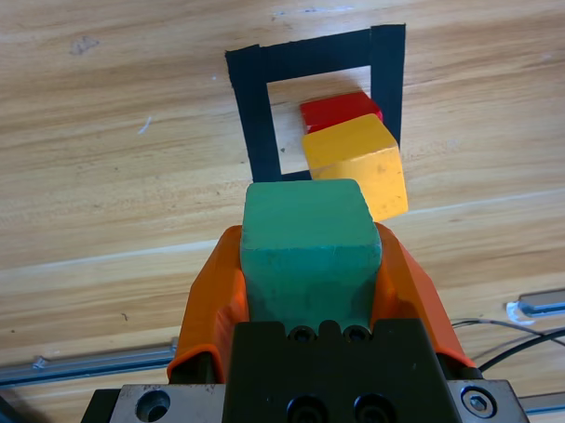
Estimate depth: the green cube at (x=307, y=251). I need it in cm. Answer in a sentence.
Along the camera's viewing axis, the green cube at (x=307, y=251) is 10.7 cm out.
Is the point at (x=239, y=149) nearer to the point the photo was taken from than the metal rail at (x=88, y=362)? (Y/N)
Y.
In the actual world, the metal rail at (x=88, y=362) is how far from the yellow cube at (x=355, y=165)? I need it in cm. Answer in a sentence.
Between the metal rail at (x=88, y=362) and the yellow cube at (x=355, y=165), the distance is 32.6 cm.
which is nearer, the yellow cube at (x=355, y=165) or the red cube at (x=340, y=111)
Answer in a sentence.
Depth-wise, of the yellow cube at (x=355, y=165) and the red cube at (x=340, y=111), the nearer is the yellow cube.
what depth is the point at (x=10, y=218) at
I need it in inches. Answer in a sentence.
Looking through the camera, the point at (x=10, y=218) is about 10.2 in away.
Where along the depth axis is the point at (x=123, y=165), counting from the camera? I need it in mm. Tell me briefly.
The point at (x=123, y=165) is at a depth of 242 mm.
